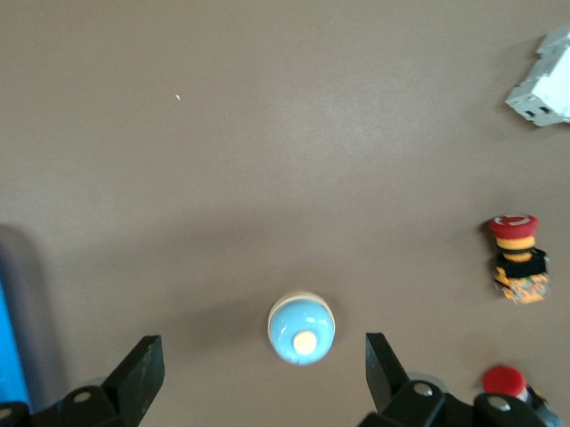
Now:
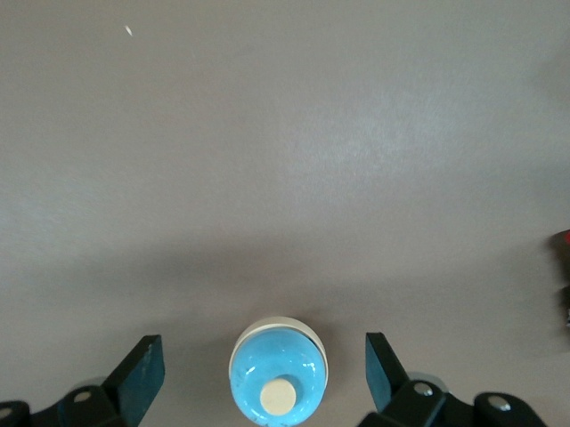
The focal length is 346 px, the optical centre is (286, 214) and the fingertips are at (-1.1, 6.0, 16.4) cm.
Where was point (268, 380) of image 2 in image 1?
[296, 333]
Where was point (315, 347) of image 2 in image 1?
[325, 310]
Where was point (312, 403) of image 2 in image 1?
[326, 346]
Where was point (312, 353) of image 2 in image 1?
[323, 314]
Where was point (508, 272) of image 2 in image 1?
[453, 249]
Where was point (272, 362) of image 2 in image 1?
[297, 322]
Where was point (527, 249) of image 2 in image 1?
[465, 233]
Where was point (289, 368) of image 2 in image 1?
[310, 325]
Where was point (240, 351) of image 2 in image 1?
[275, 316]
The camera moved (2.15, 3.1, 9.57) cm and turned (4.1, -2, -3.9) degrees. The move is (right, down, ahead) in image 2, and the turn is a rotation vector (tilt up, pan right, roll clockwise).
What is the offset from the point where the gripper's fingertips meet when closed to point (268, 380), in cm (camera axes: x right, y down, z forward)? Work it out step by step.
Match in image 1: (296, 333)
Lens distortion: small
With the camera's turn undone = (296, 333) rotated by (-4.1, 2, 3.9) degrees = (299, 362)
Disparity in x = 299 - 268 = 31 px
Pixels from centre = 299 - 286 = 13 px
Depth = (focal length × move right - pixels from centre × move ahead) / disparity = (346 × 2.15 - 13 × 9.57) / 31 = (743.9 - 124.41) / 31 = 619.49 / 31 = 20.0 cm
Right of the camera = (x - centre x) × depth / focal length = (268 - 286) × 20.0 / 346 = -1.0 cm
Down from the camera = (y - centre y) × depth / focal length = (380 - 214) × 20.0 / 346 = 9.6 cm
From the fingertips = (right, down, depth) - fingertips = (-1.0, 9.6, 20.0) - (-1.1, 6.0, 16.4) = (0.1, 3.6, 3.6) cm
If I closed now, would that point be between the fingertips? no
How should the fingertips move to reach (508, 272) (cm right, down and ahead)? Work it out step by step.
Match in image 1: (453, 249)
Lens distortion: small
With the camera's turn undone = (453, 249) rotated by (-4.1, 2, 3.9) degrees = (466, 287)
Disparity in x = 466 - 508 = -42 px
Pixels from centre = 466 - 286 = 180 px
Depth = (focal length × move right - pixels from centre × move ahead) / disparity = (346 × 2.15 - 180 × 9.57) / (-42) = (743.9 - 1722.6) / (-42) = -978.7 / (-42) = 23.3 cm
Right of the camera ≈ 15.2 cm
Down from the camera ≈ 3.9 cm
From the fingertips = (right, down, depth) - fingertips = (15.2, 3.9, 23.3) - (-1.1, 6.0, 16.4) = (16.3, -2.1, 6.9) cm
If I closed now, would that point be between the fingertips? no
